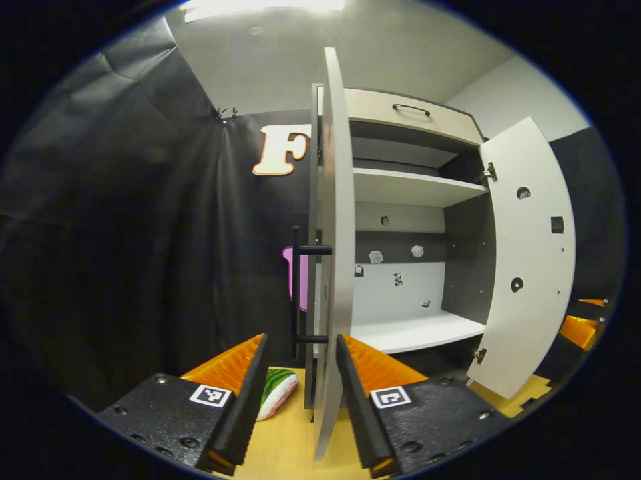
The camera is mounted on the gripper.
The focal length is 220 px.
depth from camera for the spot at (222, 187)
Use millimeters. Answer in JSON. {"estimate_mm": 819}
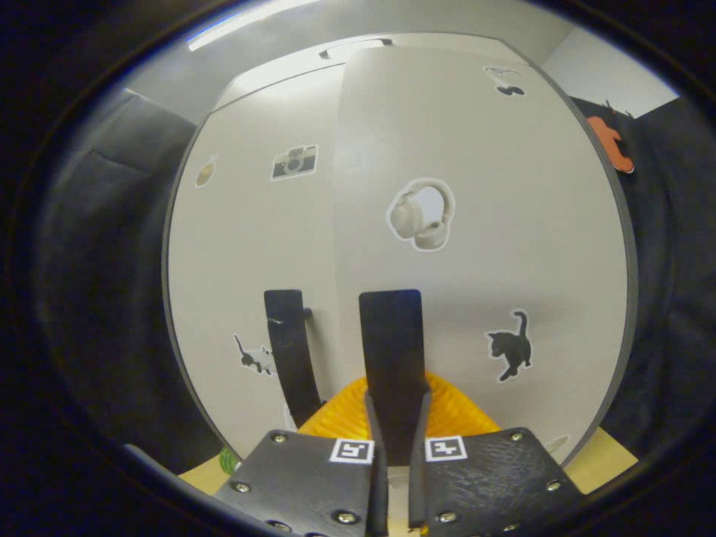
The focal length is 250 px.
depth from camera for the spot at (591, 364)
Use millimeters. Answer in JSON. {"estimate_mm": 117}
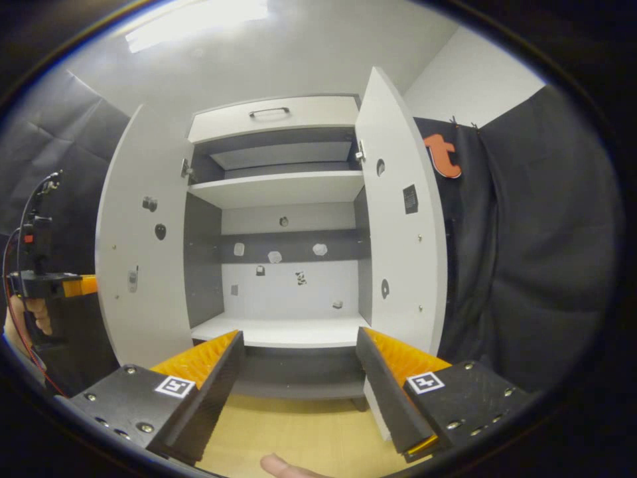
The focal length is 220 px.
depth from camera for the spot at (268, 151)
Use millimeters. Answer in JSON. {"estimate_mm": 645}
